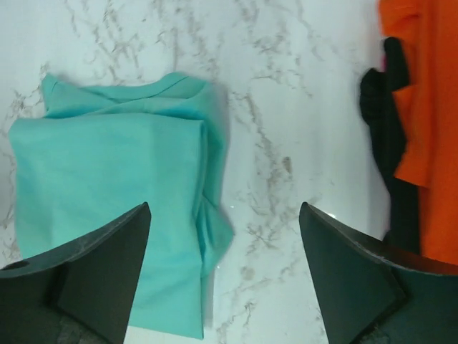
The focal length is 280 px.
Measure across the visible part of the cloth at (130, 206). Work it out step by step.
True size: about 20.5 cm
Edges: (15, 208), (218, 205)
Apparent size = sqrt((218 - 15)^2 + (208 - 205)^2) = 203 px
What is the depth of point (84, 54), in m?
0.29
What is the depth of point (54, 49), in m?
0.30
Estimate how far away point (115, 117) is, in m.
0.24
